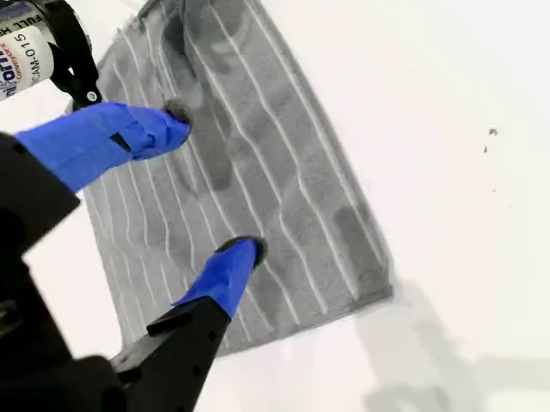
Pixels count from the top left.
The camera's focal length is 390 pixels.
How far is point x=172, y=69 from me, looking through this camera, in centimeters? 33.0 cm
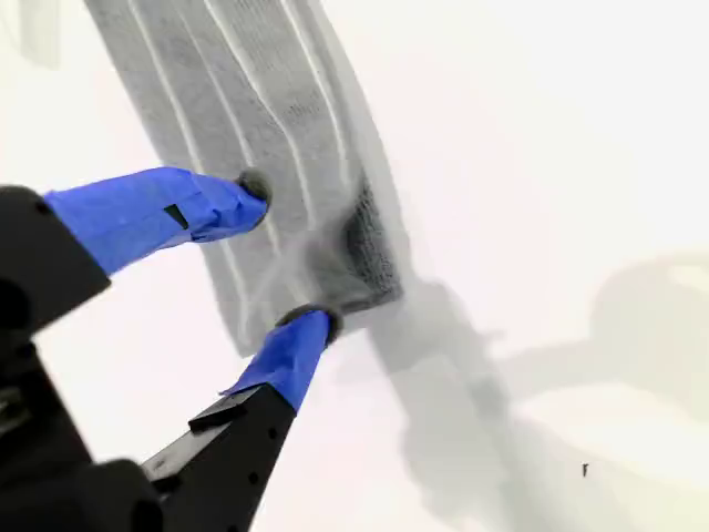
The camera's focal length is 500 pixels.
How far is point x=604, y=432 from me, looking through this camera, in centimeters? 18.4 cm
